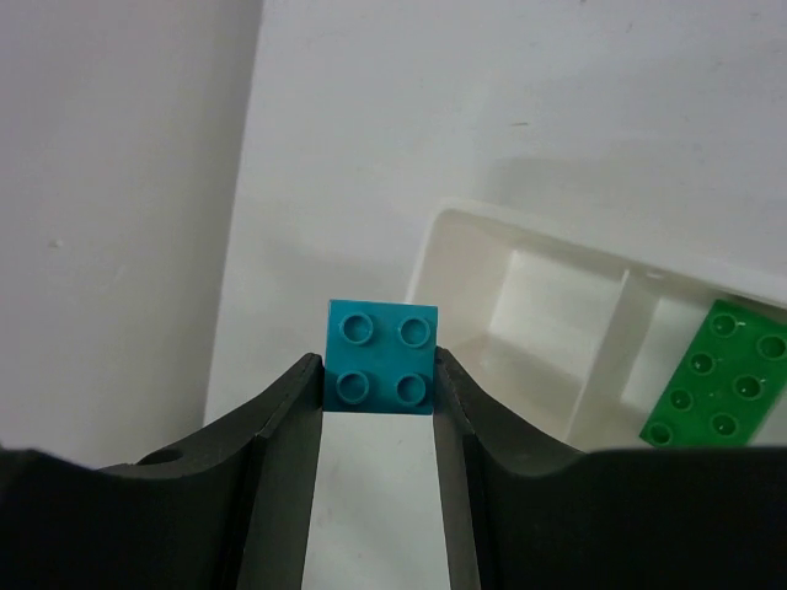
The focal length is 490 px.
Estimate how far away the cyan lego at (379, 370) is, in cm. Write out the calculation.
True span ≈ 3.1 cm
Endpoints: (377, 412), (383, 304)
Span in pixels = sqrt((383 - 377)^2 + (412 - 304)^2) = 108 px
Distance from the camera = focal length * true span / span in pixels = 490 * 3.1 / 108 = 14.1 cm
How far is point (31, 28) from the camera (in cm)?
47.6
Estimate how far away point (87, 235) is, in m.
0.545
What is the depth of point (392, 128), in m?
0.353
